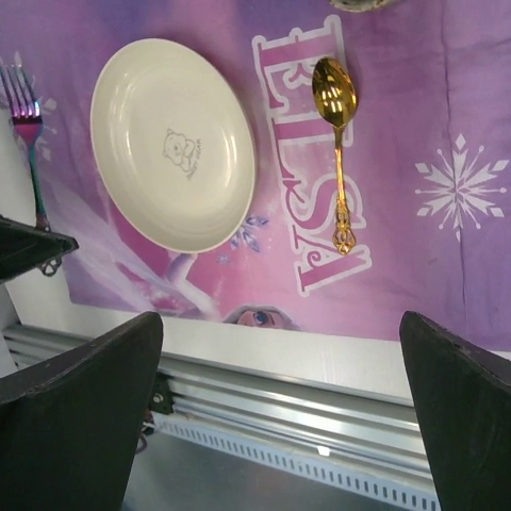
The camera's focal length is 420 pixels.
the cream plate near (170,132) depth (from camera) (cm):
40.9
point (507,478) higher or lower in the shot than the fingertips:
lower
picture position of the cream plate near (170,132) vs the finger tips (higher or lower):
higher
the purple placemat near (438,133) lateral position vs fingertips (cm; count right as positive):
11.2
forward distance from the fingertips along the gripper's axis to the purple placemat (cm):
18.4
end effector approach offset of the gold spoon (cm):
21.4
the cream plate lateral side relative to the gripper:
left
